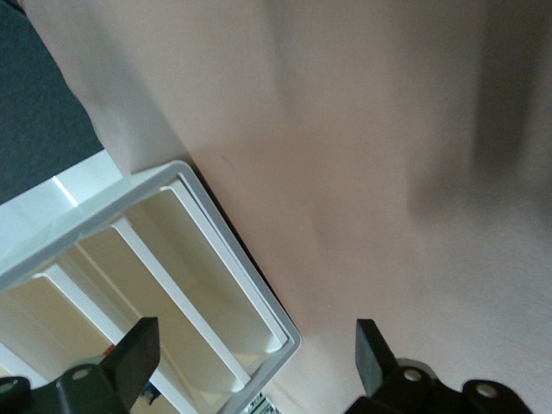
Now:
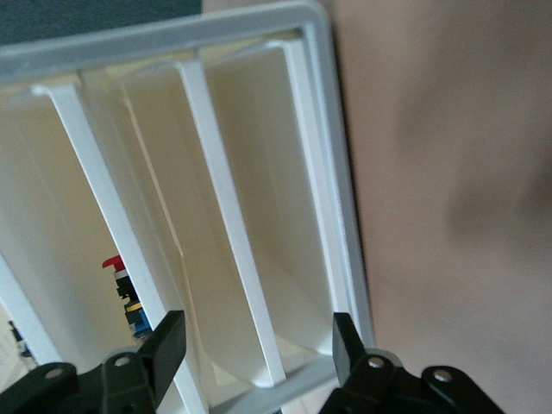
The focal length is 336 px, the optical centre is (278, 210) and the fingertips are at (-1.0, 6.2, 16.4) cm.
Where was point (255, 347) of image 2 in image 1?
[224, 368]
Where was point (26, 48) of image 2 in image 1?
[25, 259]
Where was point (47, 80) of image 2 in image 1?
[40, 268]
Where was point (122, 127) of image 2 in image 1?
[85, 269]
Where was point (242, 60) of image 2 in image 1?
[150, 200]
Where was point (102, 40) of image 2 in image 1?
[65, 234]
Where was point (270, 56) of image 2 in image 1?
[165, 193]
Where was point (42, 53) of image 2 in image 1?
[35, 257]
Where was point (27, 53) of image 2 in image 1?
[25, 260]
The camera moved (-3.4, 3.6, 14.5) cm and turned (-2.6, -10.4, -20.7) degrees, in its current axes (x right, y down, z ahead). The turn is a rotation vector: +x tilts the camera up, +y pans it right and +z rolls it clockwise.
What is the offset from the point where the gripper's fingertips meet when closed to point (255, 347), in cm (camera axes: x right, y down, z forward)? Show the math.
In image 1: (224, 368)
Lens distortion: small
Without the rotation = (224, 368) rotated by (2.6, 10.4, 20.7) degrees = (237, 329)
Shift in x = 237 − 255 = -18 px
Pixels from centre = 237 − 278 = -41 px
Depth = (focal length × move right − pixels from centre × move ahead) / shift = (336 × (-3.4) − (-41) × 14.5) / (-18) = (-1142.4 − (-594.5)) / (-18) = -547.9 / (-18) = 30.4 cm
Right of the camera = (x − centre x) × depth / focal length = (255 − 278) × 30.4 / 336 = -2.1 cm
Down from the camera = (y − centre y) × depth / focal length = (347 − 210) × 30.4 / 336 = 12.4 cm
From the fingertips = (right, down, depth) − fingertips = (-2.1, 12.4, 30.4) − (-1.0, 6.2, 16.4) = (-1.1, 6.2, 14.0) cm
Between the fingers? no
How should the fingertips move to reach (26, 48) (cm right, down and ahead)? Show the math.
In image 1: (25, 259)
Lens distortion: small
Without the rotation = (25, 259) rotated by (2.6, 10.4, 20.7) degrees = (111, 167)
Shift in y = 167 − 48 = 119 px
Pixels from centre = 167 − 210 = -43 px
Depth = (focal length × move down − pixels from centre × move ahead) / shift = (336 × 3.6 − (-43) × 14.5) / 119 = (1209.6 − (-623.5)) / 119 = 1833.1 / 119 = 15.4 cm
Right of the camera ≈ -11.7 cm
Down from the camera ≈ -7.5 cm
From the fingertips = (right, down, depth) − fingertips = (-11.7, -7.5, 15.4) − (-1.0, 6.2, 16.4) = (-10.7, -13.7, -1.0) cm
Between the fingers? no
